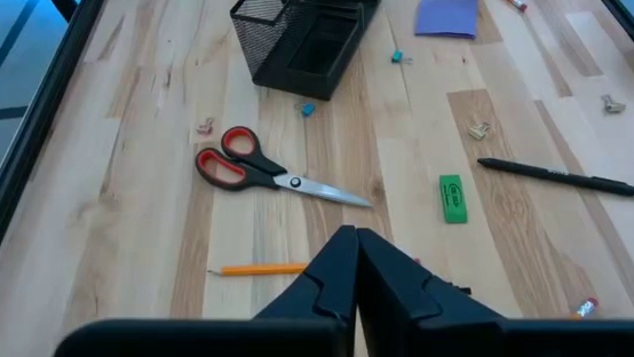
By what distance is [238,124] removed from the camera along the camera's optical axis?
437 millimetres

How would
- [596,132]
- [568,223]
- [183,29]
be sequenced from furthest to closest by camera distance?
[183,29] > [596,132] > [568,223]

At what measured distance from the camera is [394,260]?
0.081m

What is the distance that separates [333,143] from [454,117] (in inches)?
5.38

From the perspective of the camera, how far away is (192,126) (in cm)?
44.3

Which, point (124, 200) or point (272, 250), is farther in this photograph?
point (124, 200)

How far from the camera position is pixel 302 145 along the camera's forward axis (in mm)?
409

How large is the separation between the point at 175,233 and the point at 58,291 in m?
0.118

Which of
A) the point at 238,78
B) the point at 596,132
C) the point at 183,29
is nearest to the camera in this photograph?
the point at 596,132

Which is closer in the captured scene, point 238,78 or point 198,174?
point 198,174

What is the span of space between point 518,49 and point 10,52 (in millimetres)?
2502

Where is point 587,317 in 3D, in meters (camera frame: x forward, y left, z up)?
(0.285, -0.215, -0.110)

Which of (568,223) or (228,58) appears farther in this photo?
(228,58)

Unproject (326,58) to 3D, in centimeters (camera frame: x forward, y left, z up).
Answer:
(47.3, -1.2, 15.2)

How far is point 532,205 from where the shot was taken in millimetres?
340

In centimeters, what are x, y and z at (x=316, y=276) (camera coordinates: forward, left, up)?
(7.3, 0.0, -1.9)

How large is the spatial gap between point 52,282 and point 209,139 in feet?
0.687

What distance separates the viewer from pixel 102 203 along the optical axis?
0.400 metres

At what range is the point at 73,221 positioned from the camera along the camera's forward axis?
0.391 metres

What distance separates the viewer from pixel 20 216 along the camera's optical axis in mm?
403

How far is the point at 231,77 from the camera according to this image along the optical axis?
48.0 cm

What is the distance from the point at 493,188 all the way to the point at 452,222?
57mm

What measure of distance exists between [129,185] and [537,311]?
0.412 metres
